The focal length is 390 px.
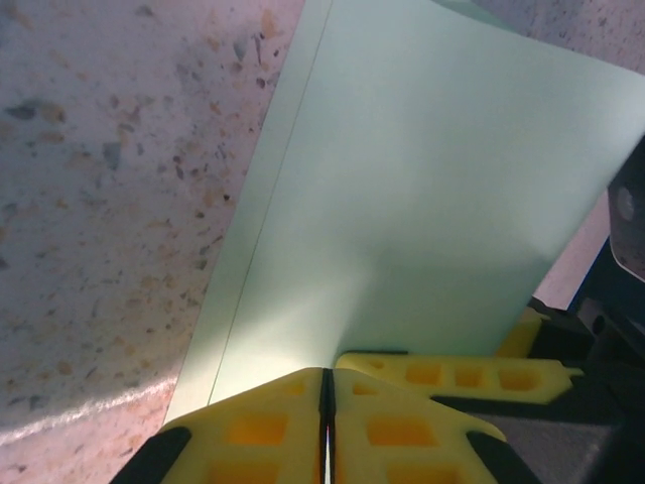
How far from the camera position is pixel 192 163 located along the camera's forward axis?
0.07m

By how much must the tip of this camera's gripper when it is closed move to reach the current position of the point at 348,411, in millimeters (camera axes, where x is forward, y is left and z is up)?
(-25, -3, 5)

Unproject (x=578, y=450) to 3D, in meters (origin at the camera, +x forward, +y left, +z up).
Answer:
(0.082, -0.055, -0.044)

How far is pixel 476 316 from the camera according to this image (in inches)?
4.69

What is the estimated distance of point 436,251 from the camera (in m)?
0.11

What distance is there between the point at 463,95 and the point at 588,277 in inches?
21.68

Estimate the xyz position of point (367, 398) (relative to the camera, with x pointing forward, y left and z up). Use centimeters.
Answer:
(7.3, -0.8, -2.9)

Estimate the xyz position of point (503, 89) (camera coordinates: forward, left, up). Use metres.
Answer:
(0.098, -0.045, 0.038)

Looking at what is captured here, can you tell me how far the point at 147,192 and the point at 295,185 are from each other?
0.03 metres

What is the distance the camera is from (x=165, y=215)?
71 millimetres

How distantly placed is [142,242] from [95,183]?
0.01 meters

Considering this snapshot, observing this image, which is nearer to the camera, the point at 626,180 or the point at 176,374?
the point at 176,374

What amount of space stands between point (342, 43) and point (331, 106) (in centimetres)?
1.2

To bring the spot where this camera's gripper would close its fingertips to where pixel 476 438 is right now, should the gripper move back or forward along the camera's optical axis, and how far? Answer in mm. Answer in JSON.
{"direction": "back", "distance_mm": 33}

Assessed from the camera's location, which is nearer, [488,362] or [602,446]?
[602,446]

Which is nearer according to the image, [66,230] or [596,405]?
[66,230]

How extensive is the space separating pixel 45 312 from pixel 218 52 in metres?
0.05

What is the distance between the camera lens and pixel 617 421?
3.20 inches

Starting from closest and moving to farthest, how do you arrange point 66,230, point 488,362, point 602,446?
point 66,230 < point 602,446 < point 488,362

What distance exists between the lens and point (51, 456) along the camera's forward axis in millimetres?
77

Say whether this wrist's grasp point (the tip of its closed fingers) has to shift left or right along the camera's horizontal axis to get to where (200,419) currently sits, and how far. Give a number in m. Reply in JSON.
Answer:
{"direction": "left", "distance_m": 0.022}

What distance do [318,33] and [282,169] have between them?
28 millimetres

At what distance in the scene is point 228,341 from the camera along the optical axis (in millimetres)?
97

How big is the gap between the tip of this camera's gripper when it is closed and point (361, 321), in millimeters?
25

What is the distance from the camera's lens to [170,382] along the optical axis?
0.296ft

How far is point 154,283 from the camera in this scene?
76mm

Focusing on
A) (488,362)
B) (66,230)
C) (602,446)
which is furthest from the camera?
(488,362)
